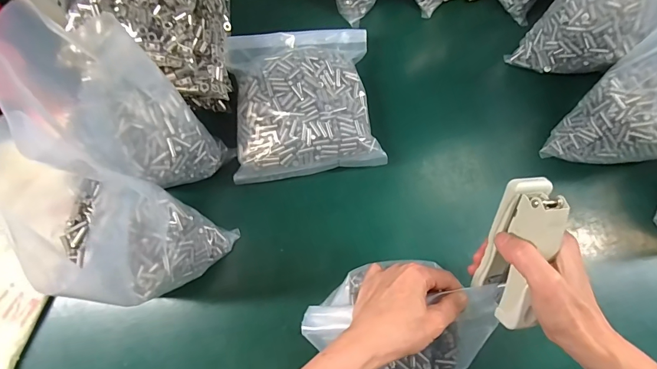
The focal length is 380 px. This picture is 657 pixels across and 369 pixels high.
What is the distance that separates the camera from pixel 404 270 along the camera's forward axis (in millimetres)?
313

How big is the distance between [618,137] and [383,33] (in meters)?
0.37

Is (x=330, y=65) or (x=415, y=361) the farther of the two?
(x=330, y=65)

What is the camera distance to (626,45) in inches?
17.24

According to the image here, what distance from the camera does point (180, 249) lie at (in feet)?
1.29

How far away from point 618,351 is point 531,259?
82mm

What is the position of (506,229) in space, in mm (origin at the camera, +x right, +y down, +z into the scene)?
(143, 36, 306)

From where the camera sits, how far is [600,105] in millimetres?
434

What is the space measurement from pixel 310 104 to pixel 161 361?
1.131ft

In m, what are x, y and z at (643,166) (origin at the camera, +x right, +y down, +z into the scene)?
(0.421, -0.024, 0.511)

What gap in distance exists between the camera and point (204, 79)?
16.67 inches

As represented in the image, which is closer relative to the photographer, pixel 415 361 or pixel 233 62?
pixel 415 361

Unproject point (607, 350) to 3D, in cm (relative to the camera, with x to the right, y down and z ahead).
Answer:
(19.1, 11.4, 26.1)

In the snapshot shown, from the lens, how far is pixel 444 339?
1.167 feet

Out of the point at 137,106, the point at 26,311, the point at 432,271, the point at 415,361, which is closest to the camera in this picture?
the point at 432,271

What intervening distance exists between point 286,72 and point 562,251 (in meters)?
0.35

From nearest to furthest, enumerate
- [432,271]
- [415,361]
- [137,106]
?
[432,271] < [415,361] < [137,106]

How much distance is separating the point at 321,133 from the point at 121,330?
0.33 metres

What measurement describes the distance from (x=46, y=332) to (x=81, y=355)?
0.170 ft

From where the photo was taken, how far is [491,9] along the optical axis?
566 millimetres

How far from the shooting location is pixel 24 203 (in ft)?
1.44

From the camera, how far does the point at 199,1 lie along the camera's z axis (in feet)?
1.41
